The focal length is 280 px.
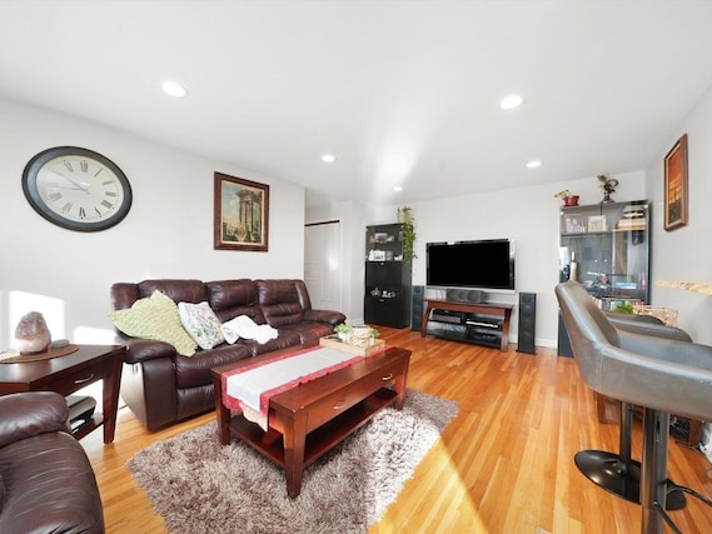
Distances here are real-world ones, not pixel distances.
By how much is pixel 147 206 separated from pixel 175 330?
136 centimetres

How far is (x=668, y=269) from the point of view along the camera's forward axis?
266 centimetres

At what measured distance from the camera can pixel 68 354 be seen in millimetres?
1456

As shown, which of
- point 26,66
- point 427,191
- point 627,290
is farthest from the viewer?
point 427,191

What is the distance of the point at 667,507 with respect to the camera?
4.65ft

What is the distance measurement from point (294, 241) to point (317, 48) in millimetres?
2784

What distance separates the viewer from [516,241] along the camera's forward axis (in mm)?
4254

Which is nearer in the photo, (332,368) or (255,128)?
(332,368)

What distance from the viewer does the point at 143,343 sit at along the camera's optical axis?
5.79 feet

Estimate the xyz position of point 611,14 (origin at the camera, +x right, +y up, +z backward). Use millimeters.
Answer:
(1158, 1158, -1361)

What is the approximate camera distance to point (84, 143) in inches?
86.6

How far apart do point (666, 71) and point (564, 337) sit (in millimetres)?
2833

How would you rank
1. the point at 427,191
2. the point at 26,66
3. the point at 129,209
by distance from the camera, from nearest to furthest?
the point at 26,66 → the point at 129,209 → the point at 427,191

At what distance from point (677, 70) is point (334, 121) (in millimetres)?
2131

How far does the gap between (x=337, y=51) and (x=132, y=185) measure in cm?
224

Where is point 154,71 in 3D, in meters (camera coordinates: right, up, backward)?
(-1.24, 1.19, -1.64)

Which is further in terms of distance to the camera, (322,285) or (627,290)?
(322,285)

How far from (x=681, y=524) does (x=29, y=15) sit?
3776 mm

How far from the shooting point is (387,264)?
510 cm

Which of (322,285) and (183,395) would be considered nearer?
(183,395)

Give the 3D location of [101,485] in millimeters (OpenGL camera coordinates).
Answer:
(-1270, -1089, -1320)

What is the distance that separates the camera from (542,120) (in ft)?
7.63

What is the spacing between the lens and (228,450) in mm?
1596
